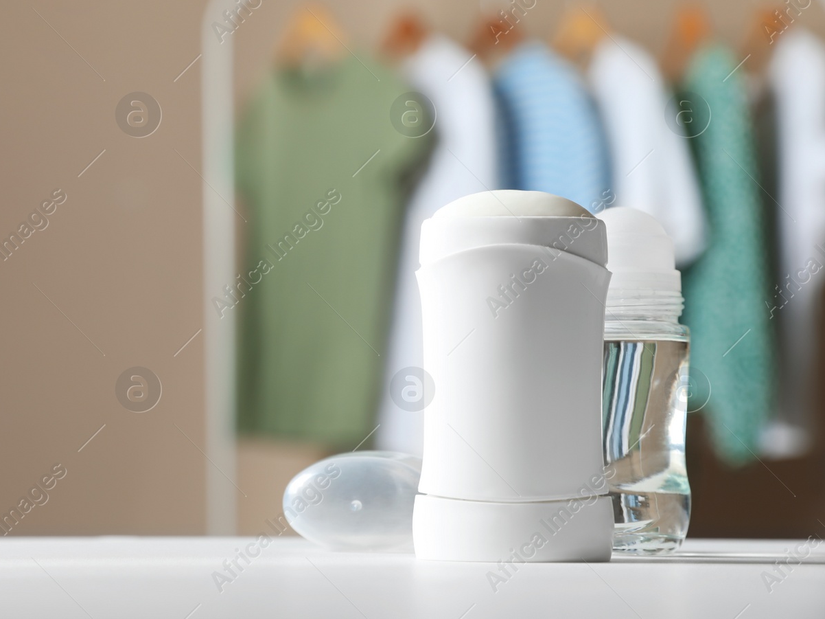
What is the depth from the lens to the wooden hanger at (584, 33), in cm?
275.6
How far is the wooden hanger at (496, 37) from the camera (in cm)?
281.2
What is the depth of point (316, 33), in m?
2.776
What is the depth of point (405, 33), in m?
2.754
